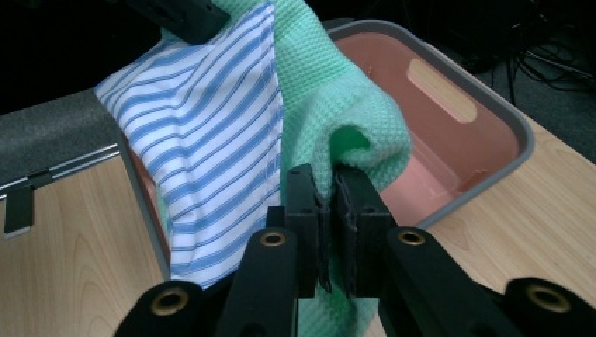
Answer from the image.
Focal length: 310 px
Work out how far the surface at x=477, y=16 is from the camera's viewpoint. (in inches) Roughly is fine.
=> 49 in.
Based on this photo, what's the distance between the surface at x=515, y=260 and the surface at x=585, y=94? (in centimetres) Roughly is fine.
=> 157 cm.
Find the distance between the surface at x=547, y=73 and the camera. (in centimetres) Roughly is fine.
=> 140 cm.
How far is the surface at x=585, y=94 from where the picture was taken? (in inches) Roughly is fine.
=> 52 in.
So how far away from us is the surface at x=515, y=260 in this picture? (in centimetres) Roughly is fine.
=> 26 cm.
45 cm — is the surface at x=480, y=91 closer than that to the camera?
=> Yes.
